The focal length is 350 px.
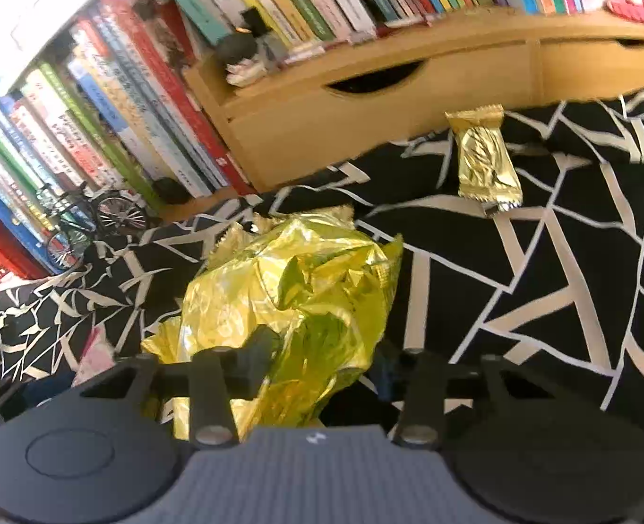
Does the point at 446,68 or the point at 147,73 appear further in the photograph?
the point at 147,73

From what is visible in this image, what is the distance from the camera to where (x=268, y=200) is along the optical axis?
264 millimetres

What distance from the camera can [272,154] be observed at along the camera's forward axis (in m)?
0.272

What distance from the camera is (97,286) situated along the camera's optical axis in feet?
1.001

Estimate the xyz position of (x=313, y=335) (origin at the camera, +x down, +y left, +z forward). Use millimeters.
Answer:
(29, 3, 140)

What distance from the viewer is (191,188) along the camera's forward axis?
35.6 cm

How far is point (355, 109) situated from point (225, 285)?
154mm

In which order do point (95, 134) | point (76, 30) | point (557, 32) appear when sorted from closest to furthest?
point (557, 32), point (76, 30), point (95, 134)

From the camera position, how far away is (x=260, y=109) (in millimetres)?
245

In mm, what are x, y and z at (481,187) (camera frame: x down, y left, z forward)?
(-44, -94, 190)

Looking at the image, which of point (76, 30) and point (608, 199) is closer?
point (608, 199)

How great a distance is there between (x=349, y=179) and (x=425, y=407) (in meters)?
0.208

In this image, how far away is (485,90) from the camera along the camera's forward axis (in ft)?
0.702

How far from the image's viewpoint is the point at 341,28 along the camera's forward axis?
0.804 ft

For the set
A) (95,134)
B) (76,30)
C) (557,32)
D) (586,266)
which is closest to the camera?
(586,266)

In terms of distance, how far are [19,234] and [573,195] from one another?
59.1 centimetres

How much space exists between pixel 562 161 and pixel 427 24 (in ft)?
0.466

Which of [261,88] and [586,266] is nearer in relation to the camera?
[586,266]

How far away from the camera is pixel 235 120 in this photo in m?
0.252

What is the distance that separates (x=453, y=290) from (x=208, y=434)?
6.11 inches

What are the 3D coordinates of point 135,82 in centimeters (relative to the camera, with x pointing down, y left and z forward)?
(-16.1, 16.8, 25.5)

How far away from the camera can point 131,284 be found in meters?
0.247

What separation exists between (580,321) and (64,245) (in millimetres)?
508
